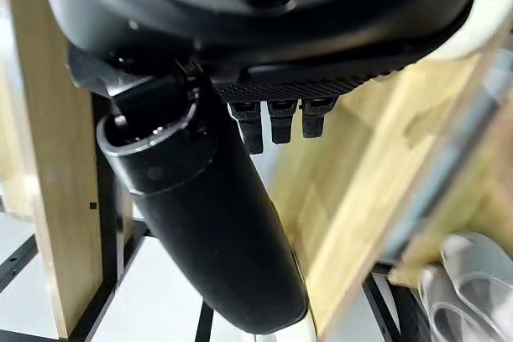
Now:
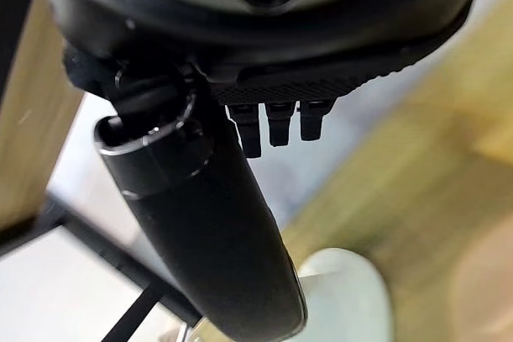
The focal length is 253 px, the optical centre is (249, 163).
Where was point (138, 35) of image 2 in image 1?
on the gripper
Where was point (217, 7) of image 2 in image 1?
on the gripper
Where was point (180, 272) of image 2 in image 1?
on the gripper
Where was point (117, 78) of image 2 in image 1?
on the gripper
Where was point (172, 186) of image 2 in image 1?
on the gripper
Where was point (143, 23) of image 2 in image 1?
on the gripper
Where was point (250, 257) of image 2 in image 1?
on the gripper
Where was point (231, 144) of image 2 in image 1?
on the gripper
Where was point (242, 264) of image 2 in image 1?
on the gripper
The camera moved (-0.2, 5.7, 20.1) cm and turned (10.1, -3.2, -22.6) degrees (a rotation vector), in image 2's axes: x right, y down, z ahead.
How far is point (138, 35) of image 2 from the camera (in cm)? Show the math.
In image 1: it moves with the camera, so can't triangulate
Depth: about 4.7 cm
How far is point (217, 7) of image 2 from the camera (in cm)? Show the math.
In image 1: it moves with the camera, so can't triangulate
Depth: about 4.3 cm
